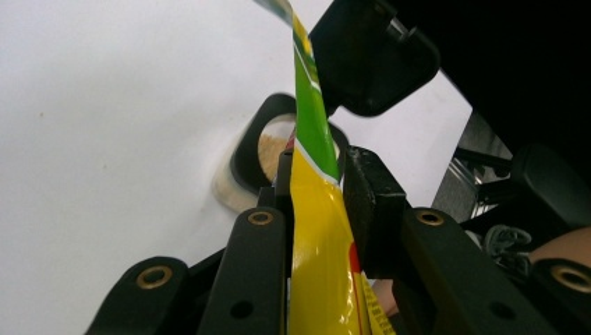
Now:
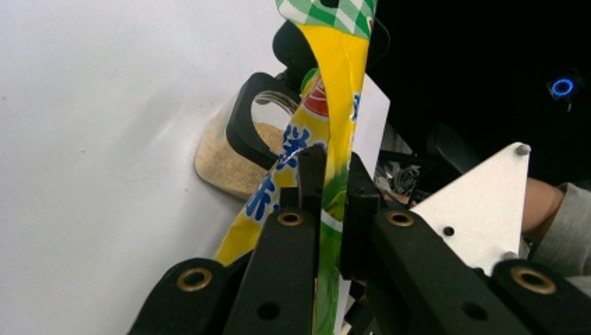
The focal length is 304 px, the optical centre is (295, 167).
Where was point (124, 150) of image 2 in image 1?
[144, 165]
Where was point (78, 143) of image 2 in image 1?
[101, 158]
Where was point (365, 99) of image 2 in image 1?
[438, 107]
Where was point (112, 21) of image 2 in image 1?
[150, 31]
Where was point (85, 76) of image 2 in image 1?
[117, 89]
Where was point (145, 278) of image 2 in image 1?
hidden
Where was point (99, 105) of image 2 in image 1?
[126, 119]
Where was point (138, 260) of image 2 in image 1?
hidden
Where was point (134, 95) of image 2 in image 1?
[162, 108]
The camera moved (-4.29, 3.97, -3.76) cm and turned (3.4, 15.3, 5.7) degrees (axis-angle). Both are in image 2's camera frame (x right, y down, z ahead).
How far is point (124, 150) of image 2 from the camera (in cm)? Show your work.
Same point in image 1: (144, 165)
Lens distortion: small
Without the rotation = (144, 165) rotated by (-3.4, -15.3, -5.7) degrees = (25, 207)
Parallax in x = 25 - 124 = -99 px
Pixels from centre = 25 - 295 = -270 px
Depth = (focal length * move right - pixels from centre * move ahead) / parallax = (304 * (-4.29) - (-270) * (-3.76)) / (-99) = (-1304.16 - 1015.2) / (-99) = -2319.36 / (-99) = 23.4 cm
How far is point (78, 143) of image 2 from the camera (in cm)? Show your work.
Same point in image 1: (101, 158)
Lens distortion: small
Without the rotation = (101, 158) rotated by (-3.4, -15.3, -5.7) degrees = (-40, 205)
Parallax in x = -40 - 78 = -118 px
Pixels from centre = -40 - 295 = -335 px
Depth = (focal length * move right - pixels from centre * move ahead) / parallax = (304 * (-4.29) - (-335) * (-3.76)) / (-118) = (-1304.16 - 1259.6) / (-118) = -2563.76 / (-118) = 21.7 cm
